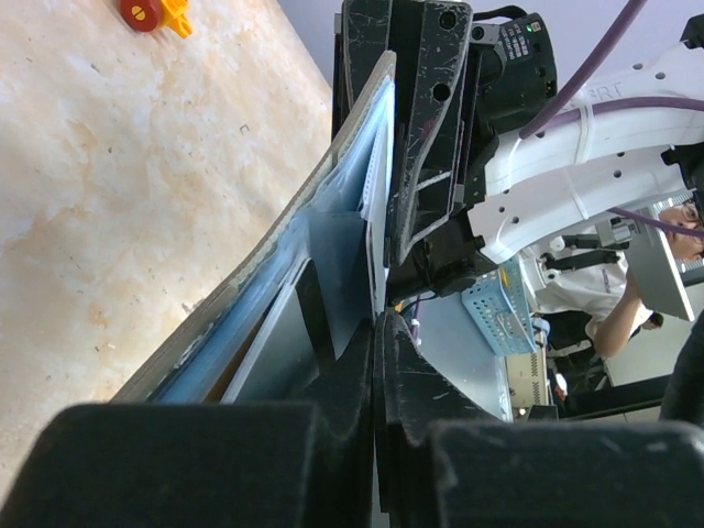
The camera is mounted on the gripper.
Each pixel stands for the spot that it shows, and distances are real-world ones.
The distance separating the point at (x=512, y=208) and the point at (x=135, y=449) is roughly 46.6 cm.
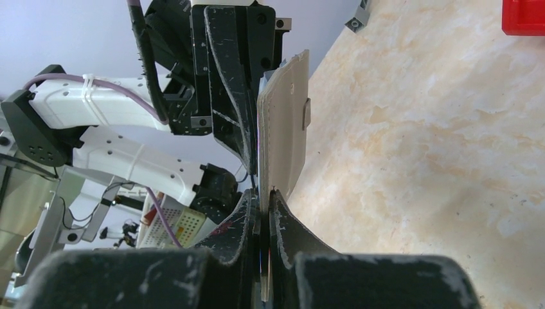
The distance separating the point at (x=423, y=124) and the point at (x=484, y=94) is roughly 6.3 cm.
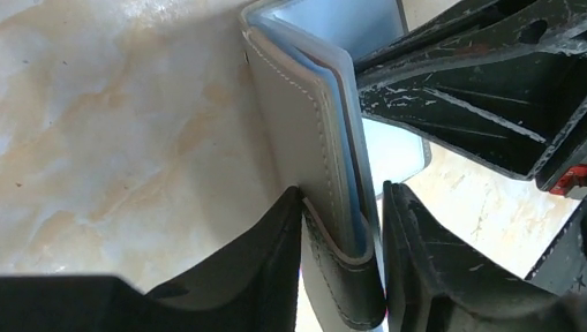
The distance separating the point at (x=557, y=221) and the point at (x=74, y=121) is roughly 37.5 cm.
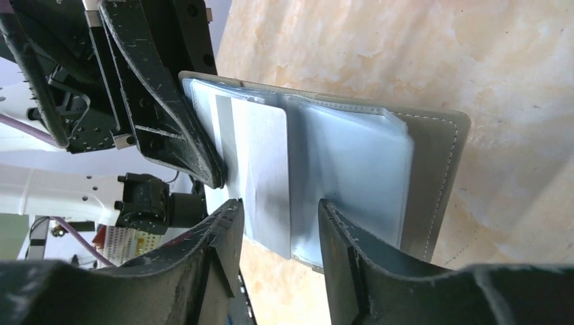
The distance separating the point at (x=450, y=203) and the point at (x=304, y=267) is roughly 15.3 cm.
